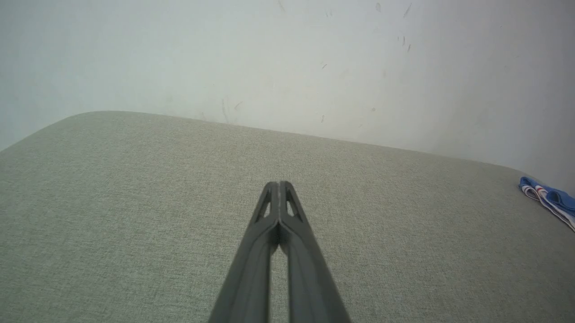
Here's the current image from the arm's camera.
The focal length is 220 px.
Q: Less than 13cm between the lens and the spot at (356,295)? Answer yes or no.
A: no
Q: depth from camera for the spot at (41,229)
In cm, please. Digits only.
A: 19.9
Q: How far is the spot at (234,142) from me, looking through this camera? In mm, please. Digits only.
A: 386
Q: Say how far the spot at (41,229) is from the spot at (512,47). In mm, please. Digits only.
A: 883
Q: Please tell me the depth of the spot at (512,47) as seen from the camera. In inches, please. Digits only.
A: 19.3
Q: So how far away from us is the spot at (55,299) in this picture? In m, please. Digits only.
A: 0.156
